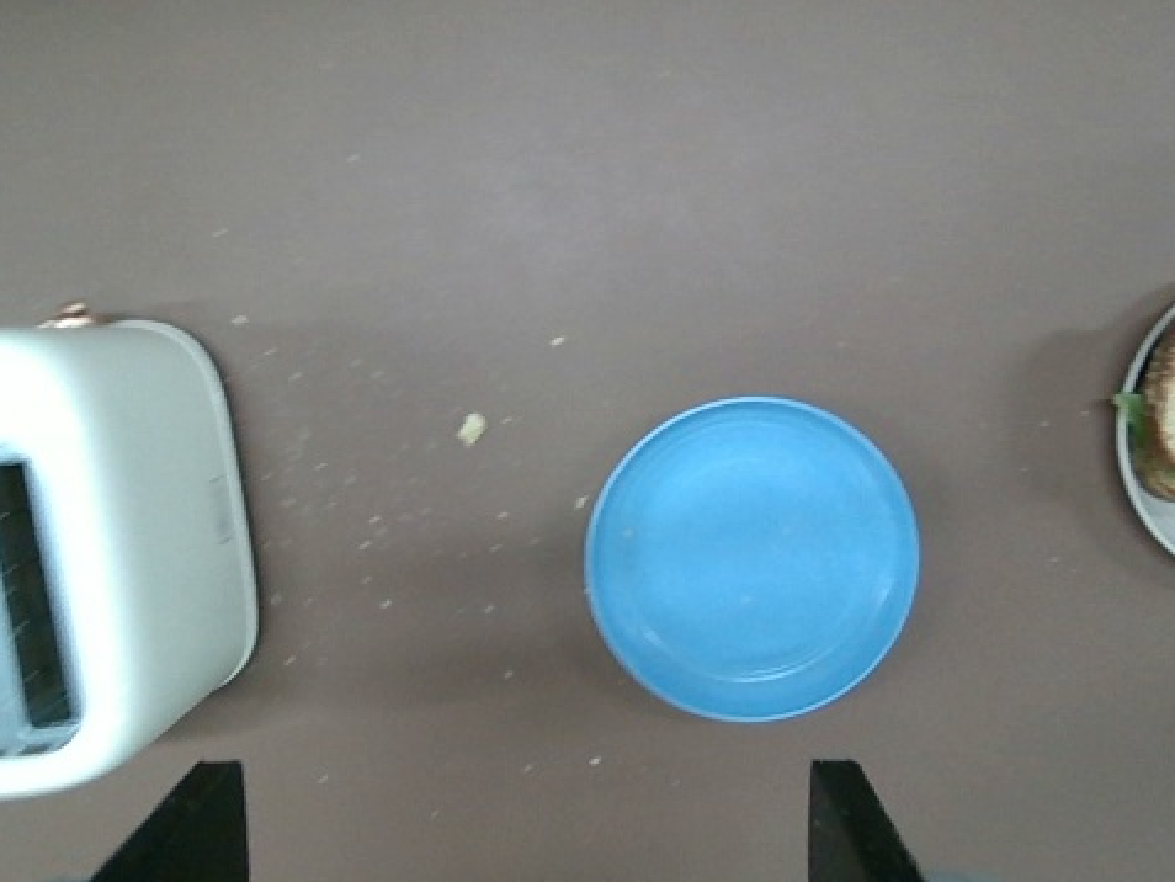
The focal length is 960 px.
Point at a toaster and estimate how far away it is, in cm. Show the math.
Location: (33, 493)
Edge pixels: (7, 331), (80, 781)
Size in the image = sqrt((80 - 7)**2 + (781 - 331)**2) = 456 px
True size ~ 21.3 cm
Depth = focal length * true size / size in the image = 960 * 21.3 / 456 = 44.8 cm
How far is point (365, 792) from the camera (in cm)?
61.5
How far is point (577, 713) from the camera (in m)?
0.608
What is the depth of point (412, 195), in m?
0.579
